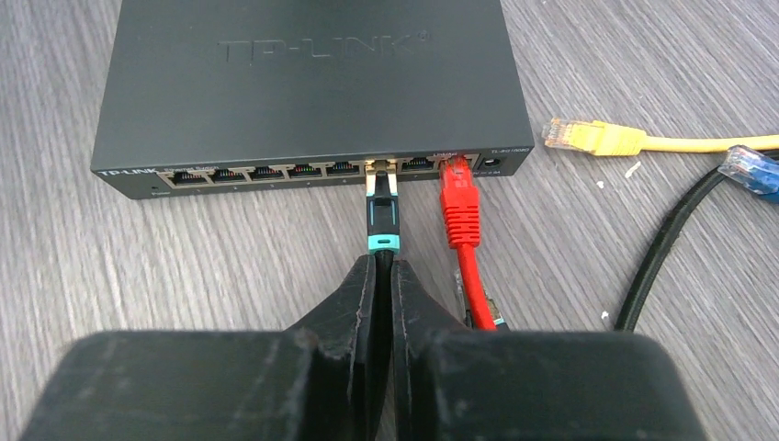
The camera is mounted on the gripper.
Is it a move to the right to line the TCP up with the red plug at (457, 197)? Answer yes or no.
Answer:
Yes
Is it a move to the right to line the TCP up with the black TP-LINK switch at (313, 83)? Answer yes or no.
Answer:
No
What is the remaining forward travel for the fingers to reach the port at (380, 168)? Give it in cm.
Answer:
2.9
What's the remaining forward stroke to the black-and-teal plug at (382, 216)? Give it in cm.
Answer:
1.2
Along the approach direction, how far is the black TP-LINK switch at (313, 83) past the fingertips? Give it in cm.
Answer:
5.5
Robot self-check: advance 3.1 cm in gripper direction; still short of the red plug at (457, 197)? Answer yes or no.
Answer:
No
